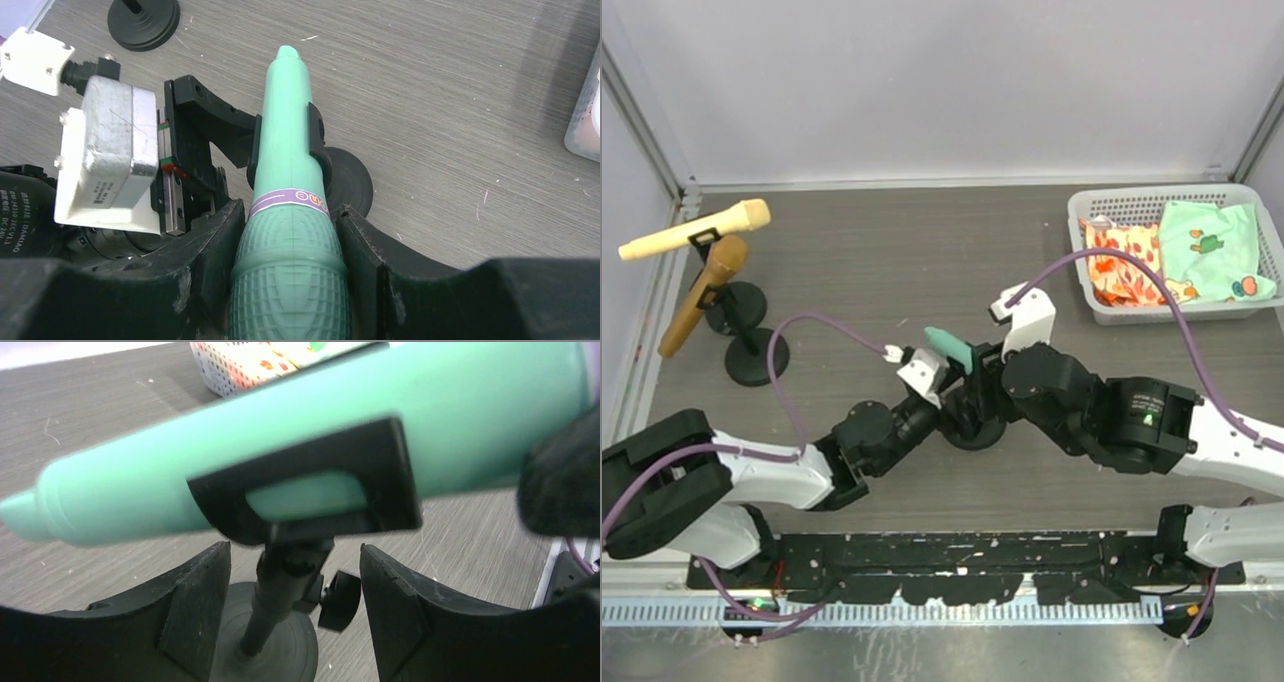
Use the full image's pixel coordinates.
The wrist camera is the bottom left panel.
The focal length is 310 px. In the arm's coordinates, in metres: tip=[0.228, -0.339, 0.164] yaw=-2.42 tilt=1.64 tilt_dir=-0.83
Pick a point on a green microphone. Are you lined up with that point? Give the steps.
Green microphone: pixel (424, 406)
Spot straight below the gripper: (262, 654)
Offset right in the picture: about 0.004 m
Offset up in the picture: about -0.044 m, ignoring height (the point only appears above the landing spot because of the viewpoint)
Picture right, in the arm's axes = (cos(yaw), sin(yaw)) = (cos(-2.42), sin(-2.42)) = (-0.751, -0.661)
Picture up, in the arm's axes = (-sin(yaw), cos(yaw)) = (0.661, -0.751)
Move = offset right * picture right + offset up * picture up = 0.004 * (-0.751, -0.661) + (-0.044) * (0.661, -0.751) = (-0.032, 0.030) m
Goal = tip + move = (0.228, -0.339) + (-0.032, 0.030) = (0.196, -0.309) m
Distance to move = sqrt((-0.032)^2 + 0.030^2) = 0.044 m
Lined up (within 0.02 m)? 0.044 >= 0.02, so no
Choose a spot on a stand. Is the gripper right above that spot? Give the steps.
Stand: pixel (271, 604)
Spot straight below the gripper: (262, 654)
Offset right in the picture: about -0.009 m, ignoring height (the point only appears right of the landing spot because of the viewpoint)
Offset up in the picture: about -0.032 m, ignoring height (the point only appears above the landing spot because of the viewpoint)
Picture right, in the arm's axes = (cos(yaw), sin(yaw)) = (cos(-2.42), sin(-2.42)) = (-0.751, -0.661)
Picture up, in the arm's axes = (-sin(yaw), cos(yaw)) = (0.661, -0.751)
Move = offset right * picture right + offset up * picture up = -0.009 * (-0.751, -0.661) + (-0.032) * (0.661, -0.751) = (-0.014, 0.030) m
Goal = tip + move = (0.228, -0.339) + (-0.014, 0.030) = (0.214, -0.309) m
Distance to move = sqrt((-0.014)^2 + 0.030^2) = 0.033 m
Lined up (within 0.02 m)? 0.033 >= 0.02, so no
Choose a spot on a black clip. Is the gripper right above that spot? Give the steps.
Black clip: pixel (396, 477)
Spot straight below the gripper: (262, 654)
Offset right in the picture: about 0.002 m
Offset up in the picture: about -0.051 m, ignoring height (the point only appears above the landing spot because of the viewpoint)
Picture right, in the arm's axes = (cos(yaw), sin(yaw)) = (cos(-2.42), sin(-2.42)) = (-0.751, -0.661)
Picture up, in the arm's axes = (-sin(yaw), cos(yaw)) = (0.661, -0.751)
Move = offset right * picture right + offset up * picture up = 0.002 * (-0.751, -0.661) + (-0.051) * (0.661, -0.751) = (-0.035, 0.037) m
Goal = tip + move = (0.228, -0.339) + (-0.035, 0.037) = (0.193, -0.302) m
Distance to move = sqrt((-0.035)^2 + 0.037^2) = 0.051 m
Lined up (within 0.02 m)? 0.051 >= 0.02, so no
